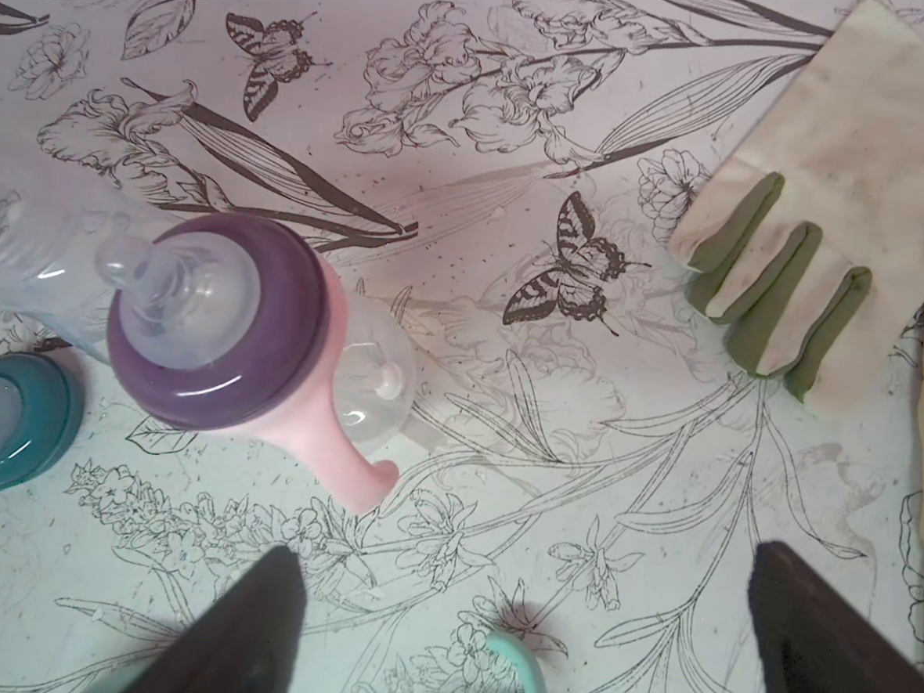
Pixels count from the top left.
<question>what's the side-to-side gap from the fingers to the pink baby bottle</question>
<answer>left 8.4 cm</answer>
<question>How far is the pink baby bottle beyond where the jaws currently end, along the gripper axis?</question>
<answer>approx. 6.9 cm</answer>
